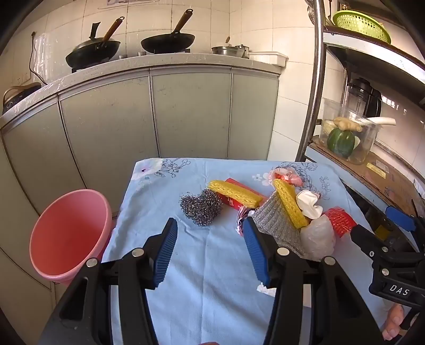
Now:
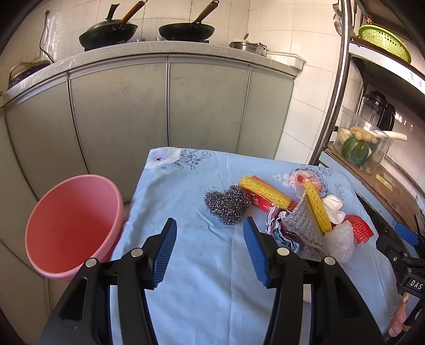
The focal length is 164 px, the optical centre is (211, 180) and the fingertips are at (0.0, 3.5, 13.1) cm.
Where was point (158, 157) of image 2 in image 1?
[142, 168]
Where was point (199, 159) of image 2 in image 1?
[180, 167]
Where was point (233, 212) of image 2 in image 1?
[202, 214]
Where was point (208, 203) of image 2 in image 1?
[183, 207]
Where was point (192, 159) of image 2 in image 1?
[173, 167]
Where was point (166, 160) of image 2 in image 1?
[150, 171]
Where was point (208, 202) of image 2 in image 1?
[183, 206]
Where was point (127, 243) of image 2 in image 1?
[114, 247]
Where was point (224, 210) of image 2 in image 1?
[195, 213]
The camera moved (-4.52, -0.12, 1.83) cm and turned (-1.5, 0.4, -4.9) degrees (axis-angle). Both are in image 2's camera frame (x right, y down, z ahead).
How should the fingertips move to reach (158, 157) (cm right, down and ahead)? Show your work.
Same point in image 1: (142, 168)
Lens distortion: too large to triangulate
Depth ≈ 34.1 cm
Right of the camera ≈ -11.6 cm
Down from the camera ≈ -5.0 cm
From the fingertips = (right, down, depth) - fingertips = (-11.6, -5.0, 34.1) - (0.0, 3.5, 13.1) = (-11.6, -8.5, 21.0) cm
Between the fingers? no
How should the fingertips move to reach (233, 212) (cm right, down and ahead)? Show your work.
Same point in image 1: (202, 214)
Lens distortion: small
Without the rotation = (202, 214) rotated by (1.5, -0.4, 4.9) degrees = (198, 209)
Shift in x = 198 - 233 = -35 px
Pixels from centre = 198 - 211 = -13 px
Depth = (focal length * move right - pixels from centre * move ahead) / shift = (164 * (-4.52) - (-13) * 1.83) / (-35) = (-741.28 - (-23.79)) / (-35) = -717.49 / (-35) = 20.5 cm
Right of the camera = (x - centre x) * depth / focal length = (233 - 211) * 20.5 / 164 = 2.8 cm
Down from the camera = (y - centre y) * depth / focal length = (212 - 180) * 20.5 / 164 = 4.0 cm
From the fingertips = (right, down, depth) - fingertips = (2.8, 4.0, 20.5) - (0.0, 3.5, 13.1) = (2.8, 0.5, 7.4) cm
Between the fingers? no
